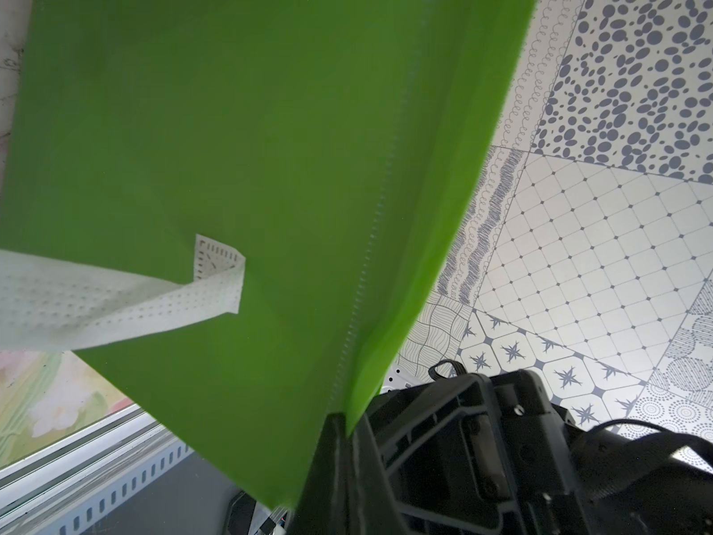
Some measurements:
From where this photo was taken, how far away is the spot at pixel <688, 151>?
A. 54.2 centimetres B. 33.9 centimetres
A
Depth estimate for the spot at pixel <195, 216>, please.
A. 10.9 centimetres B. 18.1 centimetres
A
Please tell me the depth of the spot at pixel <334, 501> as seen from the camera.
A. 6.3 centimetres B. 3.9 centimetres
A
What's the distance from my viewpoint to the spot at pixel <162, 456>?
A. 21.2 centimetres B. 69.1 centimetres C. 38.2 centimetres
C
